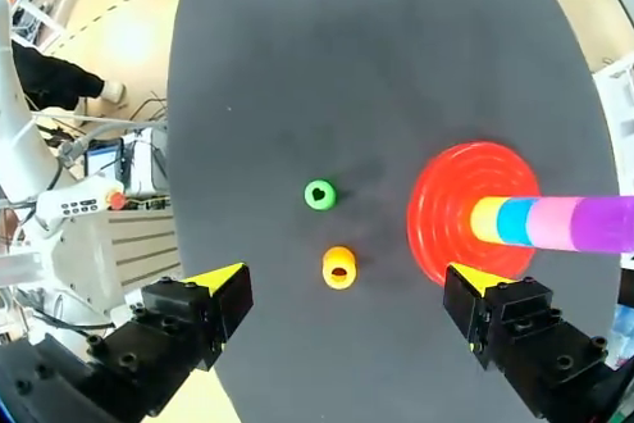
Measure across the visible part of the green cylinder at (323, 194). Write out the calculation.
Real size ~ 2.8 cm
Edges: (304, 194), (337, 194)
Apparent size = 337 - 304 = 33 px
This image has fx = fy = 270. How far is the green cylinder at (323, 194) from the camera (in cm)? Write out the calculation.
Depth = focal length * real size / apparent size = 270 * 2.8 / 33 = 22.9 cm
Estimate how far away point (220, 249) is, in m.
0.264
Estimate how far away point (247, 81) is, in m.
0.285
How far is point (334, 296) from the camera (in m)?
0.264
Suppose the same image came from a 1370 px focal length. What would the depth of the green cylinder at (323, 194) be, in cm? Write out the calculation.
Depth = focal length * real size / apparent size = 1370 * 2.8 / 33 = 116.2 cm
